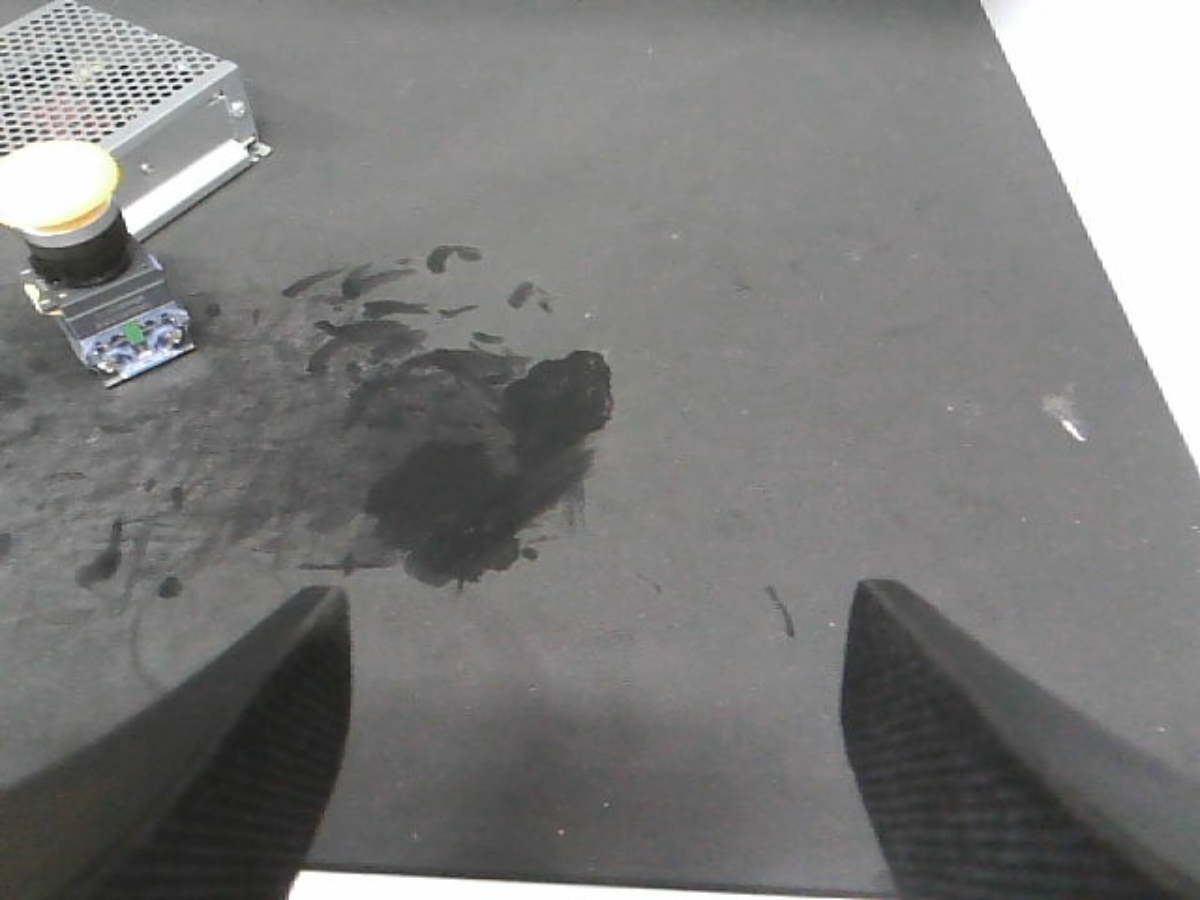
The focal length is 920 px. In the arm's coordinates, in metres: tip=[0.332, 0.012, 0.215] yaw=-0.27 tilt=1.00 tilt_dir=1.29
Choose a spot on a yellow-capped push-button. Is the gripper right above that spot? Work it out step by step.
Yellow-capped push-button: pixel (57, 182)
Spot straight below the gripper: (578, 867)
Gap right in the picture ≈ -0.161 m
Gap up in the picture ≈ 0.176 m
Picture right, in the arm's axes = (cos(yaw), sin(yaw)) = (cos(-0.27), sin(-0.27)) = (0.964, -0.267)
Picture up, in the arm's axes = (-sin(yaw), cos(yaw)) = (0.267, 0.964)
Move = gap right · picture right + gap up · picture up = -0.161 · (0.964, -0.267) + 0.176 · (0.267, 0.964) = (-0.108, 0.213) m
New position = tip + move = (0.332, 0.012) + (-0.108, 0.213) = (0.224, 0.225) m
Length of the move = √((-0.108)² + 0.213²) = 0.239 m
Lined up (within 0.02 m)? 0.239 ≥ 0.02, so no
